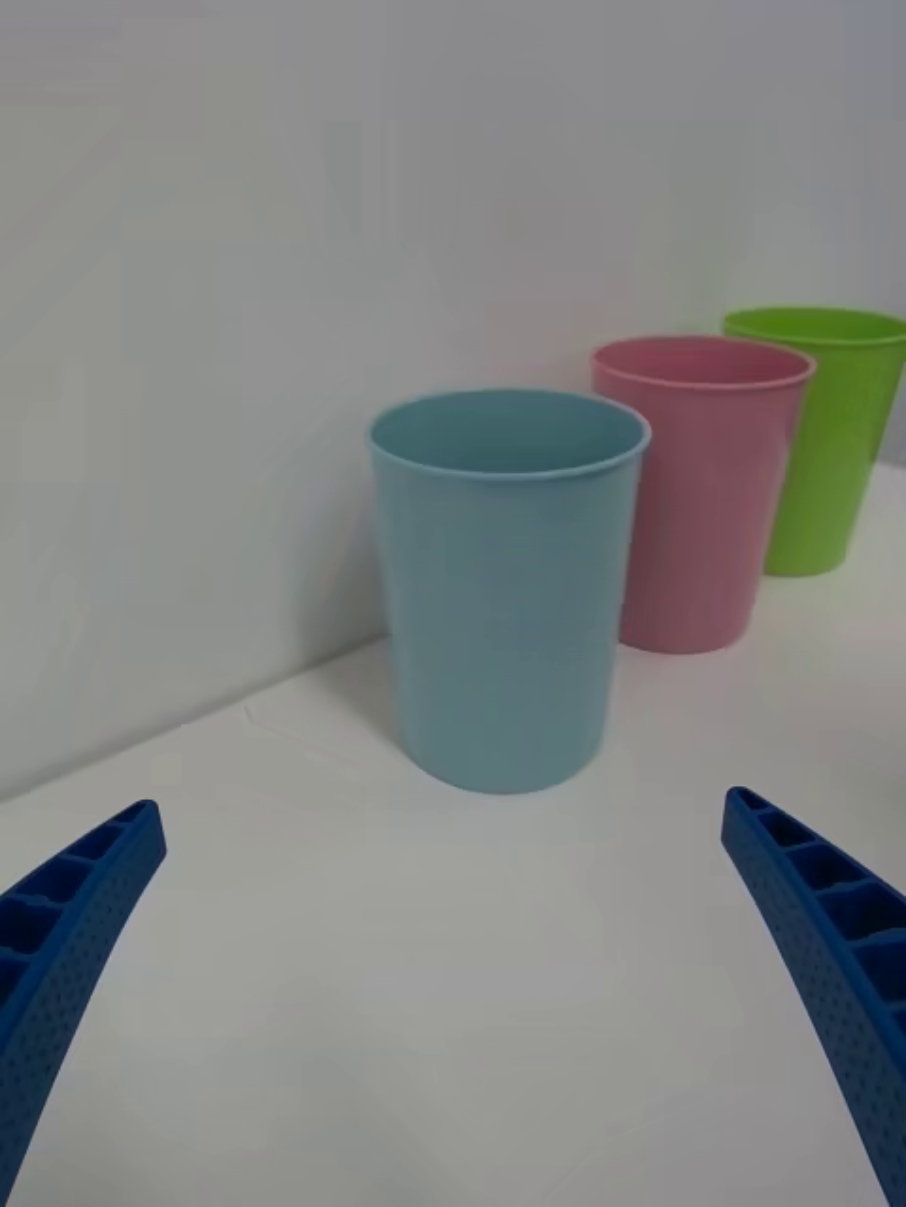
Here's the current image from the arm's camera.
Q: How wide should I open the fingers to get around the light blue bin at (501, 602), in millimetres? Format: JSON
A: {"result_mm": 146}
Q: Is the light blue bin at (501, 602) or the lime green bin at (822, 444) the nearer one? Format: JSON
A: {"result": "light blue bin"}
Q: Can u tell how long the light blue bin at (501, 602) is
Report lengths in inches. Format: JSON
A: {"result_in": 11}
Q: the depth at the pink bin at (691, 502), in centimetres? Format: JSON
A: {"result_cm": 55}
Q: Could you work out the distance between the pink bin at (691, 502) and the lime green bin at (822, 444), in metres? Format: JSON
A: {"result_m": 0.18}
